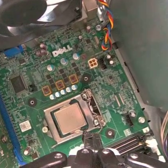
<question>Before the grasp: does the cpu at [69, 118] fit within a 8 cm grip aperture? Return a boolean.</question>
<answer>True</answer>
